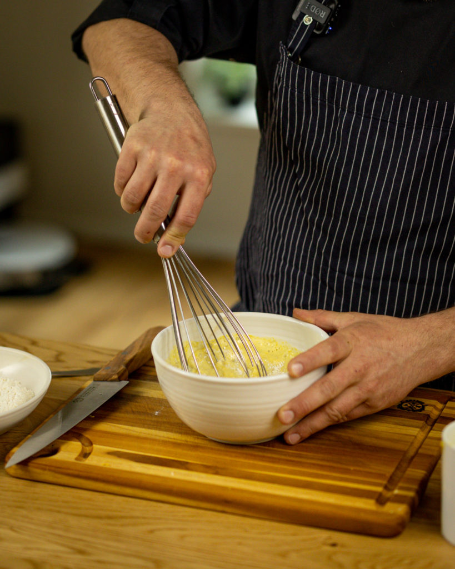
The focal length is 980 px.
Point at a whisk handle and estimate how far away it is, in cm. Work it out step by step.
Location: (117, 128)
Edges: (94, 76), (163, 233)
Size in the image = √((163 - 94)² + (233 - 76)²) = 171 px
Physical size ≈ 14.3 cm
Depth = focal length · physical size / size in the image = 980 · 14.3 / 171 = 82.0 cm
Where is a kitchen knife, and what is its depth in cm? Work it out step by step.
Location: (88, 397)
Edges: (5, 468), (161, 329)
Size in the image = √((161 - 5)² + (468 - 329)²) = 209 px
Physical size ≈ 18.0 cm
Depth = focal length · physical size / size in the image = 980 · 18.0 / 209 = 84.4 cm
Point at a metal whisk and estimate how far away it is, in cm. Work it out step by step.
Location: (188, 279)
Edges: (92, 79), (246, 375)
Size in the image = √((246 - 92)² + (375 - 79)²) = 334 px
Physical size ≈ 28.3 cm
Depth = focal length · physical size / size in the image = 980 · 28.3 / 334 = 83.0 cm
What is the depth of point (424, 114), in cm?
91.1
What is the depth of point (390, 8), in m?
0.93
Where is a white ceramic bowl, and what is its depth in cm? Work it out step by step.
Location: (237, 394)
Edges: (172, 408), (328, 336)
Size in the image = √((328 - 172)² + (408 - 336)²) = 172 px
Physical size ≈ 13.3 cm
Depth = focal length · physical size / size in the image = 980 · 13.3 / 172 = 75.8 cm
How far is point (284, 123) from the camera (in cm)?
98.9
